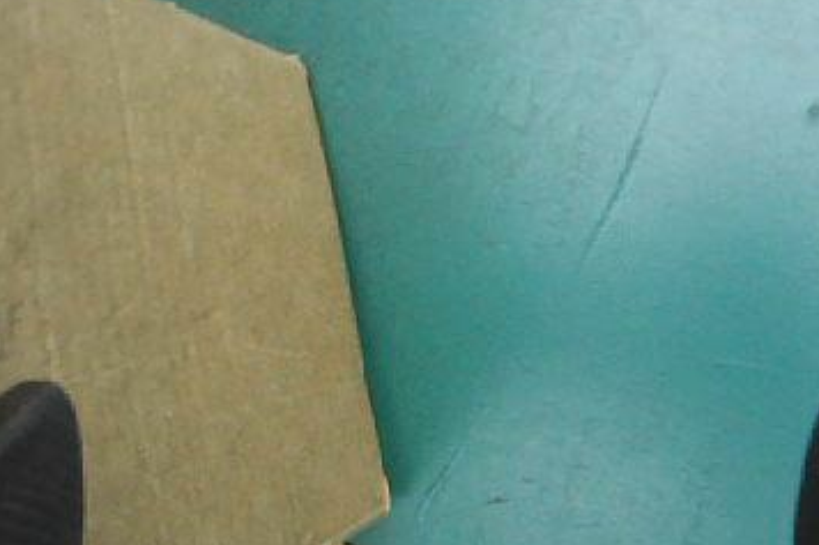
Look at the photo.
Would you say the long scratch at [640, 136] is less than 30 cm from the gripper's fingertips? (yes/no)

Yes.

